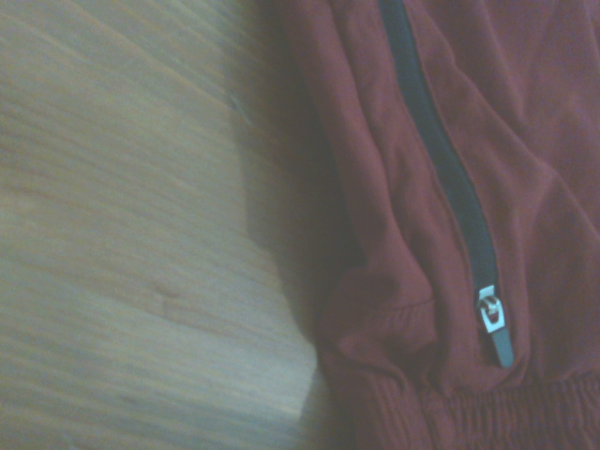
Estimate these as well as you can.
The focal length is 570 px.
closer to camera (pixel 112,418 vs pixel 197,19) - pixel 112,418
camera-to-pixel 190,326 distance - 0.127 meters
pixel 314,58 depth estimate - 0.138 meters
sensor-to-pixel 96,239 distance - 0.119 meters
pixel 124,313 observed depth - 0.120 meters
pixel 74,168 depth from viewpoint - 0.118 meters
